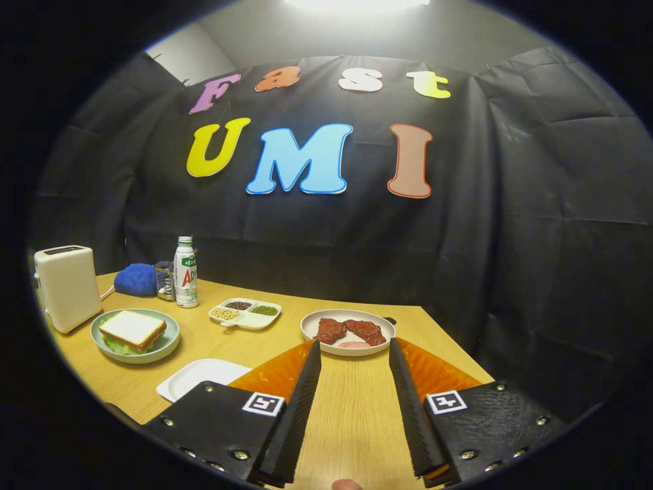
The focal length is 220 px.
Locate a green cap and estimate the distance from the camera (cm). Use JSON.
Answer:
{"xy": [185, 239], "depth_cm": 48.7}

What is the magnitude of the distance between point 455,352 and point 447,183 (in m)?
0.590

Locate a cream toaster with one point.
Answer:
(67, 286)

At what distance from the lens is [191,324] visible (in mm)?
407

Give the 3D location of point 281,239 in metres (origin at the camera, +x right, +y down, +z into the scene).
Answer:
(-0.145, -0.019, 0.714)

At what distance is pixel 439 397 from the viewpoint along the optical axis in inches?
2.24

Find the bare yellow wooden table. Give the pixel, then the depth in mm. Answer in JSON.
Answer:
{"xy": [352, 416], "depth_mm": 192}

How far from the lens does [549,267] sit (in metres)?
0.343

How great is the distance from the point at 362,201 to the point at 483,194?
388 mm

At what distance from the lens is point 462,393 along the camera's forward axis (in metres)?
0.055

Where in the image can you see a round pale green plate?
[169, 343]

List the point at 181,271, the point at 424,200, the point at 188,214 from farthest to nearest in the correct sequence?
the point at 188,214, the point at 424,200, the point at 181,271

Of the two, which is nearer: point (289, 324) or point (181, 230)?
point (289, 324)

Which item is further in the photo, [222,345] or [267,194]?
[267,194]

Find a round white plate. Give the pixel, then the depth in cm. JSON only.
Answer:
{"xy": [315, 322], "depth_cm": 48.4}

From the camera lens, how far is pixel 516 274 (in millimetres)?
443

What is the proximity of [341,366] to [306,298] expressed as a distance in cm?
39.0

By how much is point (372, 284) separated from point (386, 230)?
0.201 metres

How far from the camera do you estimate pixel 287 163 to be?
2.312ft

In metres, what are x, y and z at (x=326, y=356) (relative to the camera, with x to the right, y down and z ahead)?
(-0.007, 0.228, 0.355)

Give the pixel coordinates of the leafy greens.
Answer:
(116, 345)

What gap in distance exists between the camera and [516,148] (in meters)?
0.438

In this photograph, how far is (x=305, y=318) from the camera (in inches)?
18.41
